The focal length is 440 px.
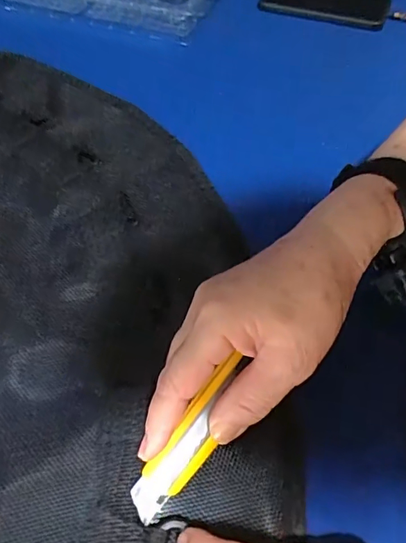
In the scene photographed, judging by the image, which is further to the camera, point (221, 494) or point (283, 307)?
point (221, 494)

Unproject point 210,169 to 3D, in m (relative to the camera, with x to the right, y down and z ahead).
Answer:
(0.014, -0.185, 0.793)

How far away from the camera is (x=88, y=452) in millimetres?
290

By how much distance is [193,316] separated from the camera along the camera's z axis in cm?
25.7

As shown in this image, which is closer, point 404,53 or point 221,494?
point 221,494

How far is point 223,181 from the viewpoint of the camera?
799 millimetres

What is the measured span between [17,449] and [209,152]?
1.872 feet

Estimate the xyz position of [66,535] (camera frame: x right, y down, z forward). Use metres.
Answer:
(-0.077, 0.147, 0.268)

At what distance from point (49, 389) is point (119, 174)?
192mm

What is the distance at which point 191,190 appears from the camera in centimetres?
39.6

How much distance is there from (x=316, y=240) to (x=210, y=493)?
0.16 meters

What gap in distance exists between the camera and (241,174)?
0.78 m

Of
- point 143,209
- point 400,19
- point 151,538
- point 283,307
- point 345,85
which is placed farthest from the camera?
point 345,85

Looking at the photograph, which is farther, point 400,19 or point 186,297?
point 400,19

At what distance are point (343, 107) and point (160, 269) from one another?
44.6cm

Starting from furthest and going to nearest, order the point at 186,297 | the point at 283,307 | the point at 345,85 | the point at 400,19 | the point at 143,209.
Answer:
the point at 345,85 > the point at 400,19 > the point at 143,209 > the point at 186,297 > the point at 283,307

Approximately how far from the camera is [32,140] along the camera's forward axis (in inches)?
17.14

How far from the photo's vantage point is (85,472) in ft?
0.93

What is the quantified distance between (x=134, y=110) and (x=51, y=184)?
0.386 feet

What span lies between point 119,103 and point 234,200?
1.289 feet

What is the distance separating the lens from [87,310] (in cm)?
34.1

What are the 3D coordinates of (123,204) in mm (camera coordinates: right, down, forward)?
(-70, -59, 384)

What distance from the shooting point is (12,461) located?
0.30 m
